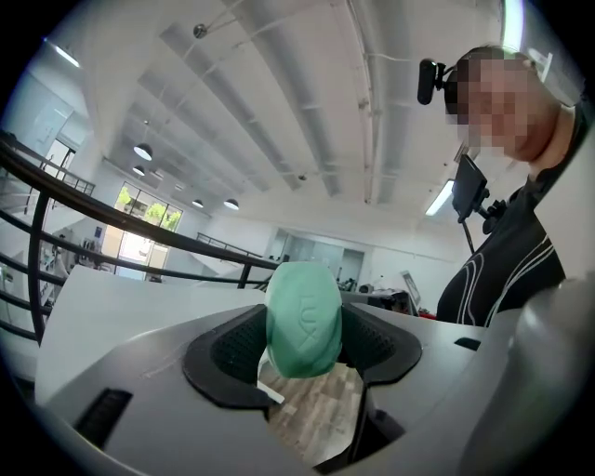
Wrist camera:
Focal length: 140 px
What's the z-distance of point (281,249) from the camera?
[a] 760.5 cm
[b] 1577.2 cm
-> [a] 760.5 cm
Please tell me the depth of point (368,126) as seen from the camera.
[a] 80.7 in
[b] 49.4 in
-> [a] 80.7 in
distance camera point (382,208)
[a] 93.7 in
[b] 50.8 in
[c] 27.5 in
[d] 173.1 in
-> [d] 173.1 in
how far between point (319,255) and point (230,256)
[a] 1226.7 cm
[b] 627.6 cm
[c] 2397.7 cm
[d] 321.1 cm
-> [b] 627.6 cm
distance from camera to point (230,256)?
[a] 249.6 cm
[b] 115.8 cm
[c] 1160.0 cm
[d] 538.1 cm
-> [b] 115.8 cm
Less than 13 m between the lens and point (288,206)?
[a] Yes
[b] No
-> [a] Yes
